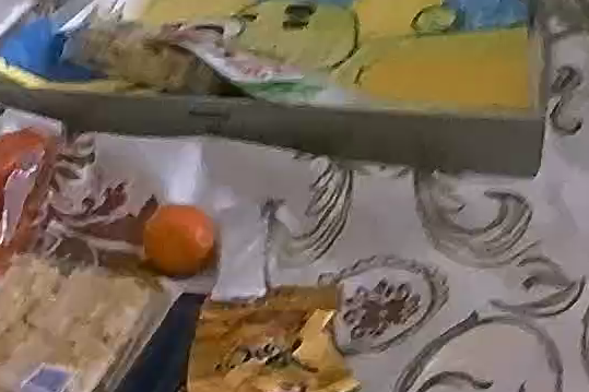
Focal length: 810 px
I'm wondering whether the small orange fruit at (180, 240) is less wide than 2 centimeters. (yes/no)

no

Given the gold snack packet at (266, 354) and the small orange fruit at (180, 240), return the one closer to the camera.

gold snack packet

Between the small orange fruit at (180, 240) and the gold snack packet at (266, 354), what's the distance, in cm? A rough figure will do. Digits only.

10

